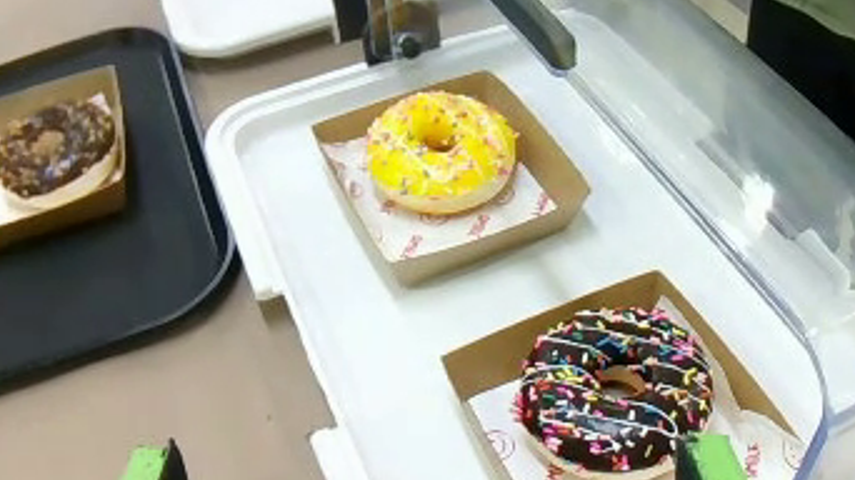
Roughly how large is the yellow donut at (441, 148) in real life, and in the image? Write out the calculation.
True size ~ 8.9 cm
Edge pixels: (368, 152), (513, 152)
Size in the image = 513 - 368 = 145 px
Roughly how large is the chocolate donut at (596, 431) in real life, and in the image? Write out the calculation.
True size ~ 9.2 cm
Edge pixels: (518, 392), (711, 392)
Size in the image = 711 - 518 = 193 px
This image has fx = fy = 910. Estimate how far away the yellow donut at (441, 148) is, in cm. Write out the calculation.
Distance = focal length * true size / size in the image = 910 * 8.9 / 145 = 55.9 cm
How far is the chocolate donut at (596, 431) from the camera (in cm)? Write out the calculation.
Distance = focal length * true size / size in the image = 910 * 9.2 / 193 = 43.4 cm
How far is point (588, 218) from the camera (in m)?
0.55
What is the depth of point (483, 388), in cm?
45.8
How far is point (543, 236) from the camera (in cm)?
53.6
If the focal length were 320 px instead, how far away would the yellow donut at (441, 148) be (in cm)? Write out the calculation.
Distance = focal length * true size / size in the image = 320 * 8.9 / 145 = 19.6 cm
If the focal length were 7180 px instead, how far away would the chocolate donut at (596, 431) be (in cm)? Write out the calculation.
Distance = focal length * true size / size in the image = 7180 * 9.2 / 193 = 342.3 cm
